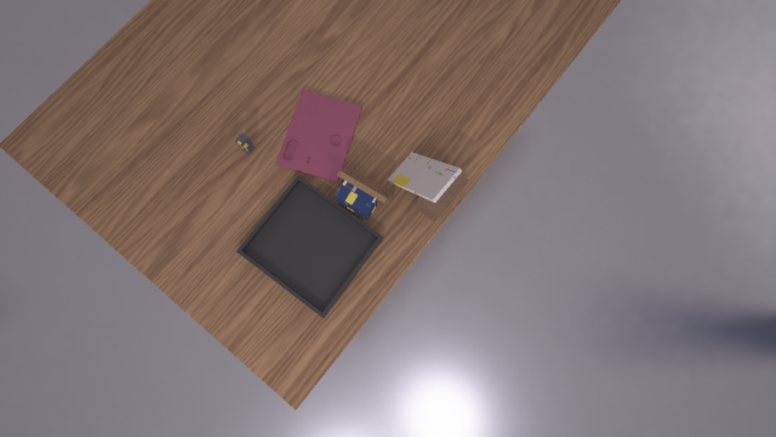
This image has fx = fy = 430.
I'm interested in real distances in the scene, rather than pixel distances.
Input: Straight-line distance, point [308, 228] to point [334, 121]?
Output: 9 inches
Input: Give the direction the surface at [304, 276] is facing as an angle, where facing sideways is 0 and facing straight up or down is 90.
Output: 90 degrees
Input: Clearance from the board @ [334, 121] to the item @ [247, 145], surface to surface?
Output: 2 inches
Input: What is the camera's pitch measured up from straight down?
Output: 11 degrees
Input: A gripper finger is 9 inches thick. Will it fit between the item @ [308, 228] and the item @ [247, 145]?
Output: no
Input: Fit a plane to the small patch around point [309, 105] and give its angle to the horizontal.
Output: 0 degrees
